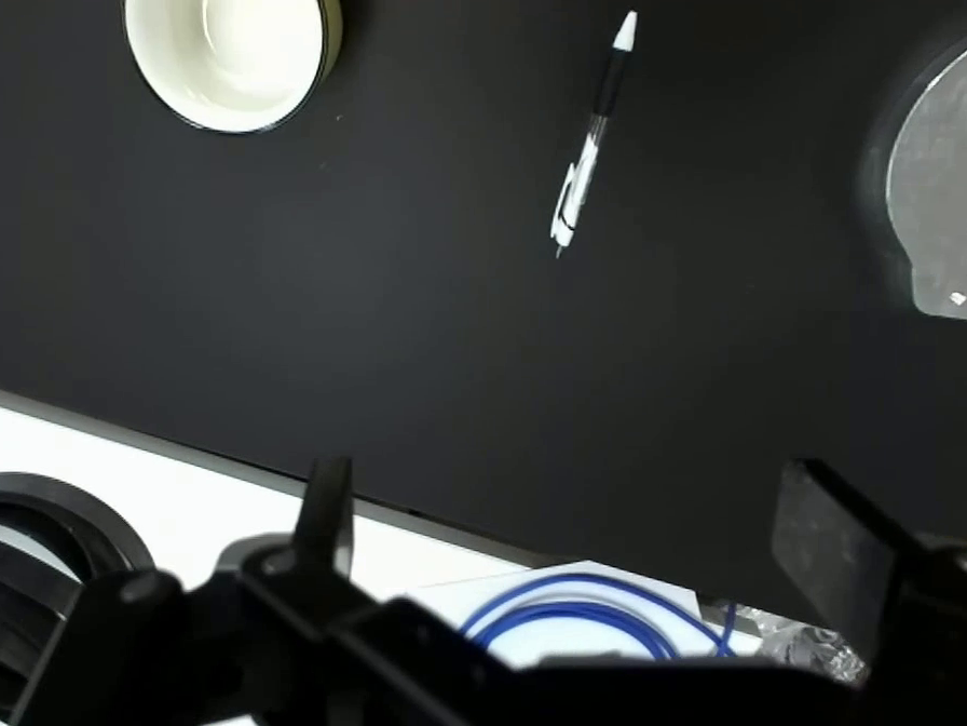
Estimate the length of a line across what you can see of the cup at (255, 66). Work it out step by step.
Actual size ≈ 8.8 cm
Opposite edges: (138, 66), (323, 66)
Size in pixels = 323 − 138 = 185 px
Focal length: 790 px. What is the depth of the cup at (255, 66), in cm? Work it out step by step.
Depth = focal length × actual size / size in pixels = 790 × 8.8 / 185 = 37.6 cm
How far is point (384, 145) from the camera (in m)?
0.468
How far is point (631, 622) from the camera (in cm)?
65.0
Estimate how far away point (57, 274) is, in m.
0.521
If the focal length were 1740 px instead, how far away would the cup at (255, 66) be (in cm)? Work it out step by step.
Depth = focal length × actual size / size in pixels = 1740 × 8.8 / 185 = 82.8 cm
